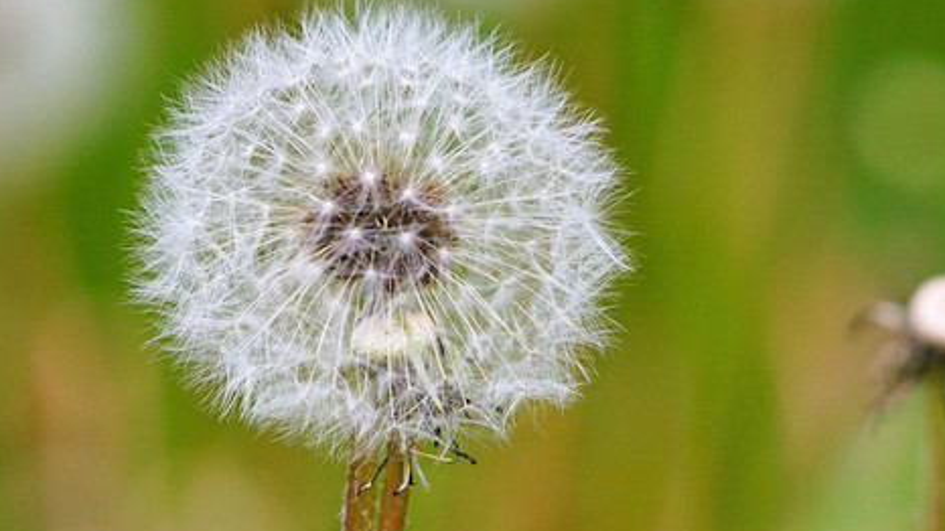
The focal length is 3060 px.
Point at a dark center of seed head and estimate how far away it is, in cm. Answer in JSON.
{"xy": [380, 230], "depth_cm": 26.6}
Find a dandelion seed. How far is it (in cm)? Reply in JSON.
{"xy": [378, 230], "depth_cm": 26.6}
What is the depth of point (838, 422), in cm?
45.1
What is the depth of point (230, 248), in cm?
27.1
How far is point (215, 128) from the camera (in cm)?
27.0
